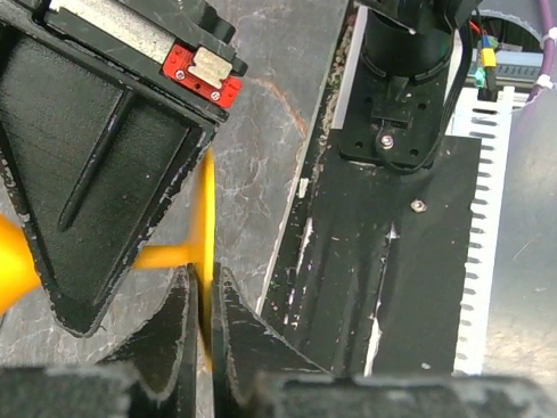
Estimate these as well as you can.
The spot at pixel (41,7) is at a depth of 11.1 centimetres.
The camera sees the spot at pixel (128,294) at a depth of 37.2 centimetres.
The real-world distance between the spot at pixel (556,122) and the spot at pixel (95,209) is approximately 35.8 centimetres.
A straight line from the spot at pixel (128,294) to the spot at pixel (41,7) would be 29.2 centimetres long.
